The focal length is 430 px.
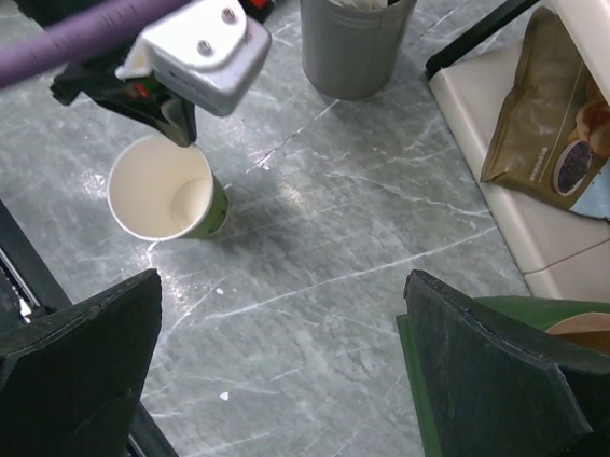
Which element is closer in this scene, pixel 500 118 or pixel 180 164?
pixel 180 164

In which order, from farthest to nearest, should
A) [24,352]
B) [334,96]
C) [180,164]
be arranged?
[334,96] > [180,164] > [24,352]

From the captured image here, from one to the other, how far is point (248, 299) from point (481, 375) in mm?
373

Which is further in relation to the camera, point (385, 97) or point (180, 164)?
point (385, 97)

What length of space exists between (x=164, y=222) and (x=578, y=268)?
40.6 centimetres

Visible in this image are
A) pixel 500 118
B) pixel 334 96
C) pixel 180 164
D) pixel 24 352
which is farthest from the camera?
pixel 334 96

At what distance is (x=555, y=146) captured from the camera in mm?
397

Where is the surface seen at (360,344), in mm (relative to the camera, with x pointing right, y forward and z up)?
(57, 438, -119)

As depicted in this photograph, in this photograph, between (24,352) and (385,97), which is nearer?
(24,352)

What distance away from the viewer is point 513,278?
0.444 metres

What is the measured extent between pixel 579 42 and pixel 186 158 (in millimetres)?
301

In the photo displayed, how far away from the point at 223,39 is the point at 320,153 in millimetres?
294

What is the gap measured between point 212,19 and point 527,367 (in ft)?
0.568

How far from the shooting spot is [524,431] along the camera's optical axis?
7.3cm

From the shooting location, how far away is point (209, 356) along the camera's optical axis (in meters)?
0.440

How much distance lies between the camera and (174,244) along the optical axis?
18.01 inches

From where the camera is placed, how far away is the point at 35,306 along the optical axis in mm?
452

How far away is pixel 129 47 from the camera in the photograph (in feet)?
0.679

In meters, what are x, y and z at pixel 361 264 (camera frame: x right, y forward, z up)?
(0.060, 0.450, -0.038)

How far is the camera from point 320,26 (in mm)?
365

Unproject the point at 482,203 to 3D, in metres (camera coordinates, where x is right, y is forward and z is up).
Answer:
(0.190, 0.456, 0.027)

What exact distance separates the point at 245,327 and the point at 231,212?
0.403ft

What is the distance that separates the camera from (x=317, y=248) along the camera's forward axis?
0.453 meters
